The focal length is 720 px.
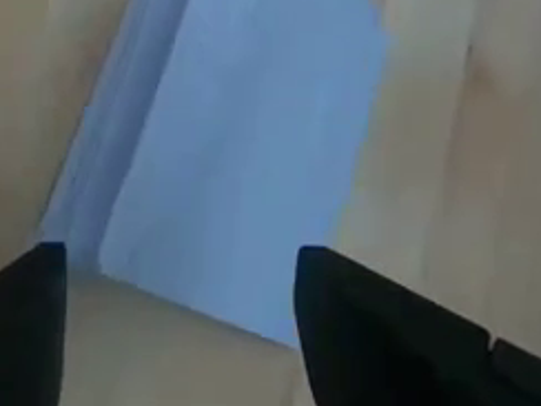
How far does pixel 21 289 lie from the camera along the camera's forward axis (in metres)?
0.083

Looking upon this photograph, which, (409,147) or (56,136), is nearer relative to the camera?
(56,136)

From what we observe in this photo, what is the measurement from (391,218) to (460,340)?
124 mm

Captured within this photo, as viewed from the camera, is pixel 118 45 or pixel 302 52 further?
pixel 302 52

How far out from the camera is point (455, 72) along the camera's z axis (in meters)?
0.220

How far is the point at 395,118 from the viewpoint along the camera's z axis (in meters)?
0.199

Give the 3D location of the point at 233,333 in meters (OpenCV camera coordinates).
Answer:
(-0.009, 0.030, 0.168)

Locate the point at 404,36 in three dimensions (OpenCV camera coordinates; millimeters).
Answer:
(34, -44, 197)

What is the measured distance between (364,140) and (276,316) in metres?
0.051

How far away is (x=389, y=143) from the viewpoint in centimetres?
19.7

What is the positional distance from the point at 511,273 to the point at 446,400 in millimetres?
208

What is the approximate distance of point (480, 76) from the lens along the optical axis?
0.233 metres

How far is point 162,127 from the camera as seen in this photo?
0.126 metres

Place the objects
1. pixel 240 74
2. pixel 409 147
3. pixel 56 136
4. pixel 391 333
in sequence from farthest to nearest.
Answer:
1. pixel 409 147
2. pixel 240 74
3. pixel 56 136
4. pixel 391 333

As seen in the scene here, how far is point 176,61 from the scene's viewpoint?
126mm

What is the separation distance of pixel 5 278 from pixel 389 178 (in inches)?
5.15

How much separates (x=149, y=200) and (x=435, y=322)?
0.059 meters

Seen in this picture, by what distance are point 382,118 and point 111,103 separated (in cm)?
8.9

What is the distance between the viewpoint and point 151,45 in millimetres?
125

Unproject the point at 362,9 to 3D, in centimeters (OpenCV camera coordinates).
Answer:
(2.1, -4.5, 17.3)

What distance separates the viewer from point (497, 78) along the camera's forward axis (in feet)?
0.794

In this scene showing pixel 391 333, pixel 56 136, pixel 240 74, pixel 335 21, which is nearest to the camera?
pixel 391 333
